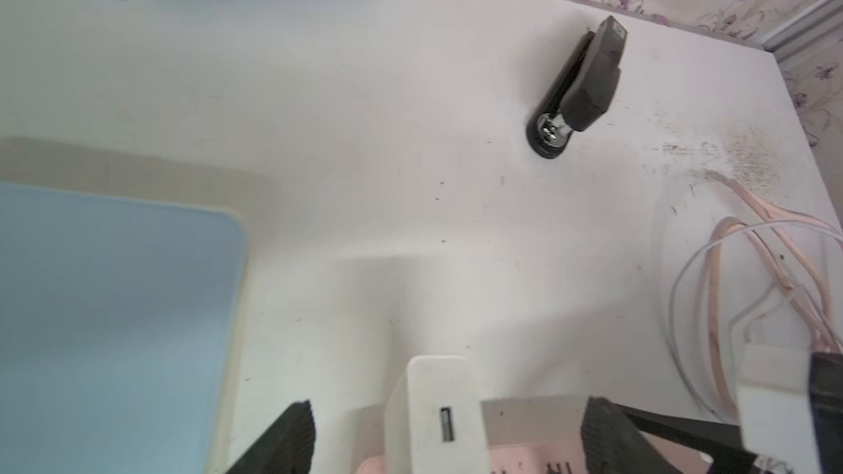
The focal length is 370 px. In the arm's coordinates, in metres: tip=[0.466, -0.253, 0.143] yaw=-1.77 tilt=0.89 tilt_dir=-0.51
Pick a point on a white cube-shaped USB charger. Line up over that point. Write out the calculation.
White cube-shaped USB charger: at (433, 455)
Spot straight below the gripper: (396, 397)
Gap right in the image ≈ 0.012 m
Gap up in the image ≈ -0.018 m
Image right, in the arm's axes = (cos(yaw), sin(yaw)) = (cos(-1.77), sin(-1.77)) = (-0.198, -0.980)
Image up, in the arm's axes = (-sin(yaw), cos(yaw)) = (0.980, -0.198)
Move = gap right · image right + gap up · image up = 0.012 · (-0.198, -0.980) + (-0.018) · (0.980, -0.198) = (-0.020, -0.008) m
Target = tip + move = (0.466, -0.253) + (-0.020, -0.008) = (0.446, -0.261) m
Distance to move = √((-0.020)² + (-0.008)²) = 0.022 m
Lined up before the move (within 0.02 m)? 0.022 ≥ 0.02, so no
